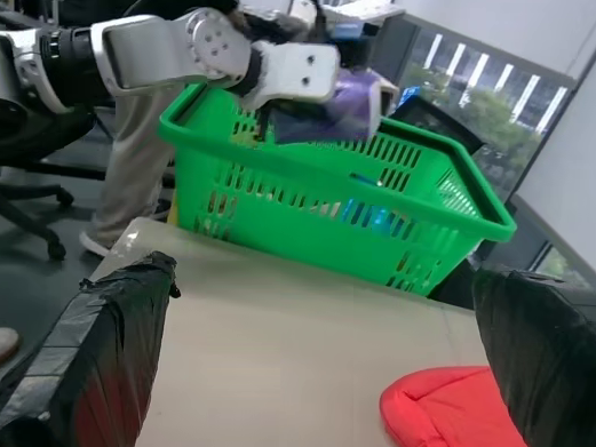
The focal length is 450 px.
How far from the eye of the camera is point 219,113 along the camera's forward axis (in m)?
0.632

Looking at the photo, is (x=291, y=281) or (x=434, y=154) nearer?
(x=291, y=281)

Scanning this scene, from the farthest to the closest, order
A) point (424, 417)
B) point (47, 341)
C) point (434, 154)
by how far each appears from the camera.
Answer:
point (434, 154), point (424, 417), point (47, 341)

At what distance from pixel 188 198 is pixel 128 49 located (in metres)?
0.199

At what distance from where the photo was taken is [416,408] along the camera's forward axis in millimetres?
355

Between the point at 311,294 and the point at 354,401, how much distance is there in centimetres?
14.1

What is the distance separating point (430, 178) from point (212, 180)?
39.7 cm

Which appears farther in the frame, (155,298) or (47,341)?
(155,298)

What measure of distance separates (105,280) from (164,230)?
44.8 cm

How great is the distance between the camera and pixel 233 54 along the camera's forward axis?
361 millimetres

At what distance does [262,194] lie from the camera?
1.592ft

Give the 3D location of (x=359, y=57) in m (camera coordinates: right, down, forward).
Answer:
(0.054, -0.146, 0.407)

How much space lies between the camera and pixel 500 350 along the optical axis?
0.089 m

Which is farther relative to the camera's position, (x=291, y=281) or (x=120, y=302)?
(x=291, y=281)

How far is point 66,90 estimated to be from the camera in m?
0.332

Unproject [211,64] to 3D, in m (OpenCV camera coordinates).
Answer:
(-0.068, -0.123, 0.351)

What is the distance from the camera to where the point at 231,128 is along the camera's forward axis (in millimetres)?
678

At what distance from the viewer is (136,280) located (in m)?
0.081

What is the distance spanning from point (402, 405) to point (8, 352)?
1.079 meters

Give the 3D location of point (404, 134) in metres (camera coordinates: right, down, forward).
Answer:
(0.167, -0.140, 0.725)

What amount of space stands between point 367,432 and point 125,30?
0.353m

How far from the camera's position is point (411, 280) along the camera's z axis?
1.797 feet

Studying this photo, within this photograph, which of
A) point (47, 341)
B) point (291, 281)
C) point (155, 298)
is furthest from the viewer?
point (291, 281)
